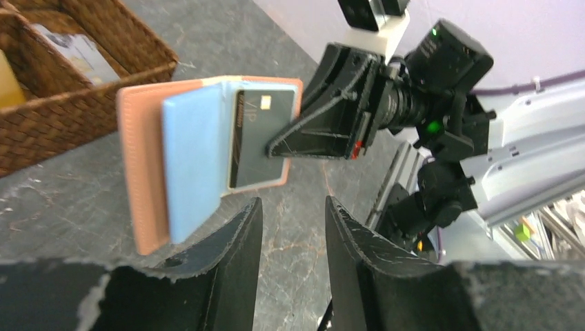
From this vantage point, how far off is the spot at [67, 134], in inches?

~10.6 in.

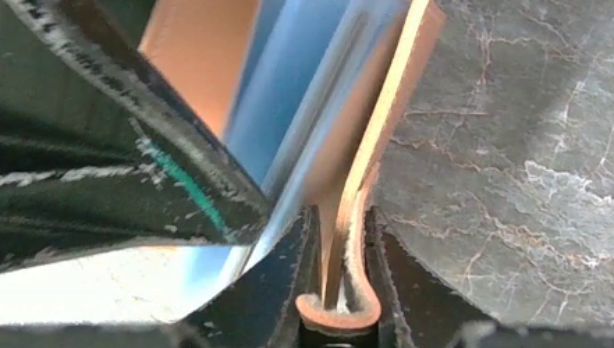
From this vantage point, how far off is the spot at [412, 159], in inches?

~7.9 in.

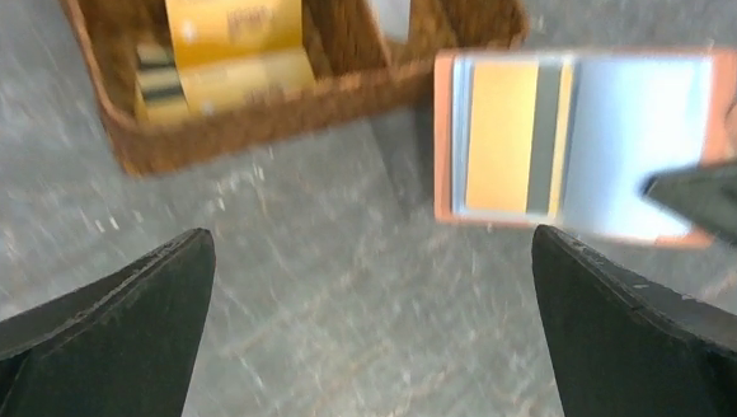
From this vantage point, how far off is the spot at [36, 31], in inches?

~12.6 in.

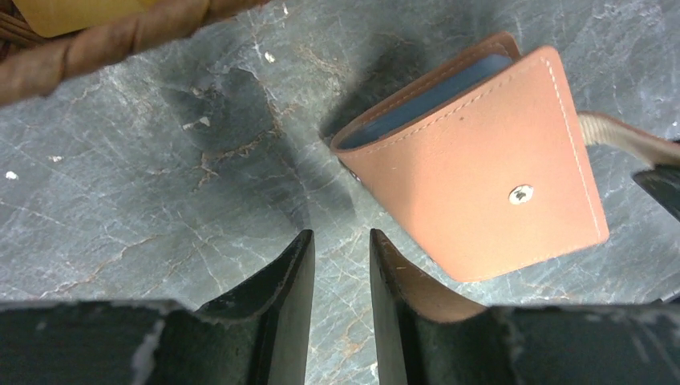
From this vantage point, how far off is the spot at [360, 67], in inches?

~5.1 in.

